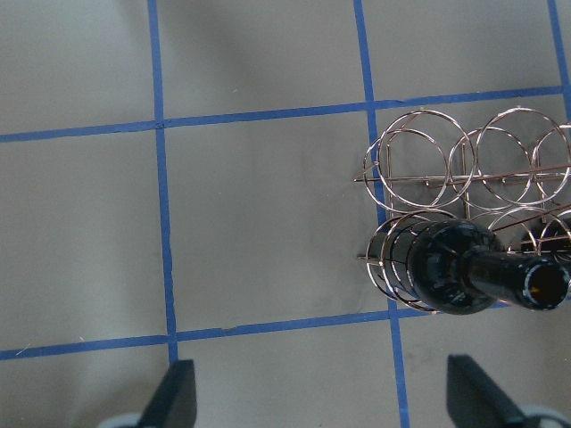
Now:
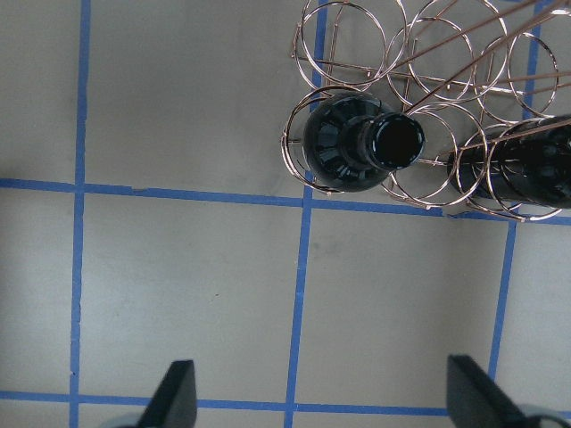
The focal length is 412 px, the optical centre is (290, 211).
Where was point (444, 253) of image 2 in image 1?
[540, 341]
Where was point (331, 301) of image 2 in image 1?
[437, 413]
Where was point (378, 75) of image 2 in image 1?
[445, 188]
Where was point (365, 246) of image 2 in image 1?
[459, 348]
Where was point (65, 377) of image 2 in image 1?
out of view
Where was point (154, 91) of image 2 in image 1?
[232, 233]
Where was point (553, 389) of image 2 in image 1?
out of view
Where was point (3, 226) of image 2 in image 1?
[101, 389]
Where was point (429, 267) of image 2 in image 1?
[528, 358]
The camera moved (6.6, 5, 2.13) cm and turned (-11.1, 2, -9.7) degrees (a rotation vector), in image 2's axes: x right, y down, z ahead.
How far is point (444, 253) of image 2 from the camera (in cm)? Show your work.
Same point in image 1: (540, 341)
Lens distortion: small
With the camera's turn undone = (540, 341) rotated by (11.1, -2, 9.7) degrees = (492, 292)
Shift in x = 492 - 444 = 48 px
Pixels from centre = 492 - 290 = 202 px
Depth = (focal length * move right - pixels from centre * move ahead) / shift = (412 * 6.6 - 202 * 2.13) / 48 = (2719.2 - 430.26) / 48 = 2288.94 / 48 = 47.7 cm
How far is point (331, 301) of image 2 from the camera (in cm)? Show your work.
Same point in image 1: (437, 413)
Lens distortion: small
With the camera's turn undone = (437, 413) rotated by (11.1, -2, 9.7) degrees = (384, 339)
Shift in x = 384 - 331 = 53 px
Pixels from centre = 384 - 290 = 94 px
Depth = (focal length * move right - pixels from centre * move ahead) / shift = (412 * 6.6 - 94 * 2.13) / 53 = (2719.2 - 200.22) / 53 = 2518.98 / 53 = 47.5 cm
